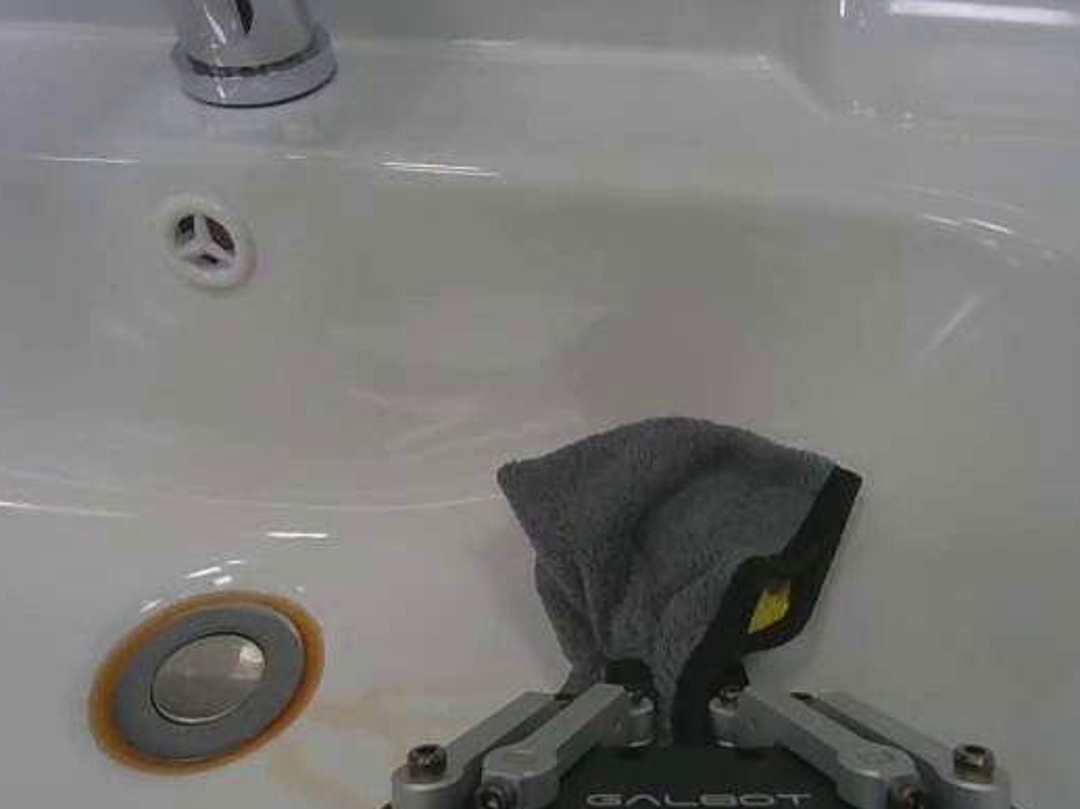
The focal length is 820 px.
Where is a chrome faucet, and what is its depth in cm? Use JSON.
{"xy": [253, 46], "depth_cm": 24.8}
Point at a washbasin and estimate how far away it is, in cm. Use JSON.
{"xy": [507, 265], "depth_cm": 24.0}
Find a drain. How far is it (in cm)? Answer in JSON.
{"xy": [207, 242], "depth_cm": 24.2}
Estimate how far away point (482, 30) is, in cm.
28.2
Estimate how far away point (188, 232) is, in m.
0.240
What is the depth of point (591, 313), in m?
0.245
